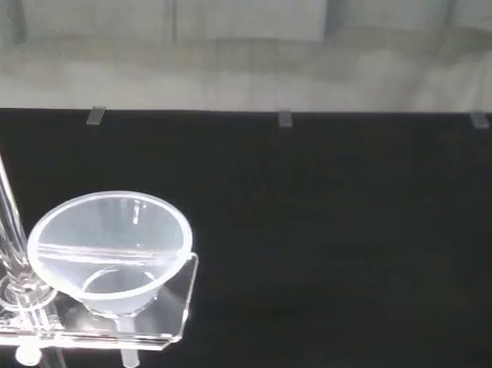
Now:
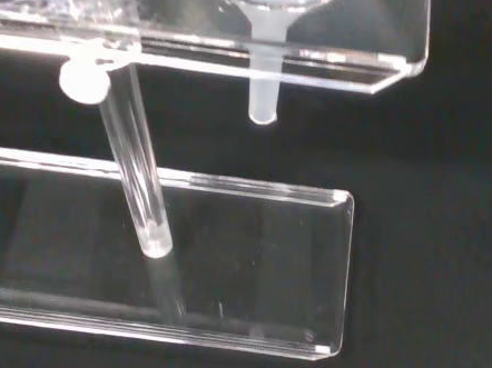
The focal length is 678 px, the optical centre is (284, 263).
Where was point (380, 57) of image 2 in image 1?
[162, 335]
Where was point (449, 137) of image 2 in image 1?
[282, 365]
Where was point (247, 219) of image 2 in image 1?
out of view
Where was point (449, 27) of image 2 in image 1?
[285, 295]
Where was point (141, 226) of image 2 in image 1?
out of view
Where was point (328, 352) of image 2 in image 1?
out of view
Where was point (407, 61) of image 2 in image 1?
[172, 335]
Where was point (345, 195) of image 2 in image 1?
out of view
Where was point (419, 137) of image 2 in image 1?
[262, 367]
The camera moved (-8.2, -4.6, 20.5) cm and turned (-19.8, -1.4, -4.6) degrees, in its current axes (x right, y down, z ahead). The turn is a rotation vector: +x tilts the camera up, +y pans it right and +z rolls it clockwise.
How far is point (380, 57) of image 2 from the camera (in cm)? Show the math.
In image 1: (162, 335)
Lens distortion: small
Without the rotation = (162, 335) rotated by (19.8, 1.4, 4.6) degrees = (180, 88)
Parallax in x = 180 - 380 = -200 px
Pixels from centre = 180 - 284 = -104 px
Depth = (focal length × move right - pixels from centre × move ahead) / parallax = (678 × (-8.2) - (-104) × 20.5) / (-200) = (-5559.6 - (-2132)) / (-200) = -3427.6 / (-200) = 17.1 cm
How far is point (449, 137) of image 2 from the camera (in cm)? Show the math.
In image 1: (282, 365)
Lens distortion: small
Without the rotation = (282, 365) rotated by (19.8, 1.4, 4.6) degrees = (300, 129)
Parallax in x = 300 - 449 = -149 px
Pixels from centre = 300 - 284 = 16 px
Depth = (focal length × move right - pixels from centre × move ahead) / parallax = (678 × (-8.2) - 16 × 20.5) / (-149) = (-5559.6 - 328) / (-149) = -5887.6 / (-149) = 39.5 cm
